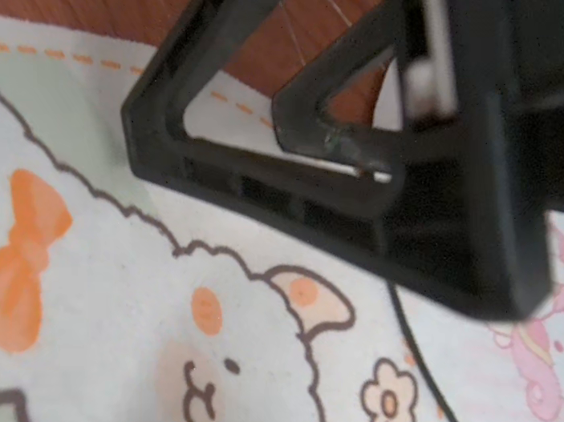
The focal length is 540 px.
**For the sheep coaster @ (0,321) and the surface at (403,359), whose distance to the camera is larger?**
The surface at (403,359).

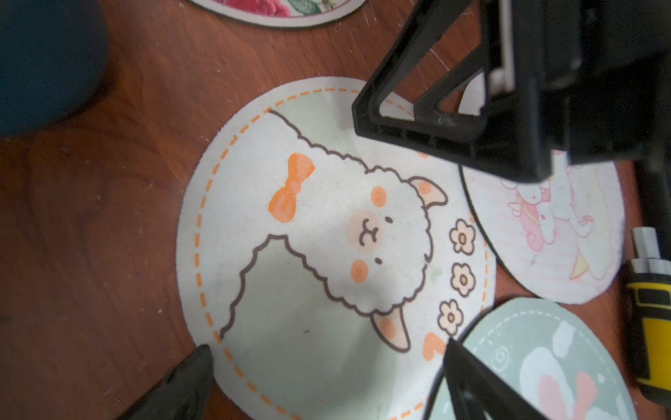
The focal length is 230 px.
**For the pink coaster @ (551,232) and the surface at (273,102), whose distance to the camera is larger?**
The pink coaster @ (551,232).

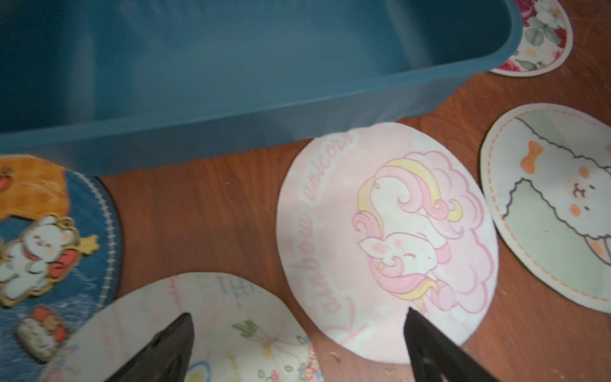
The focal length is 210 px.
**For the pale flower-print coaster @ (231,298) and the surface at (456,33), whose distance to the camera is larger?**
The surface at (456,33).

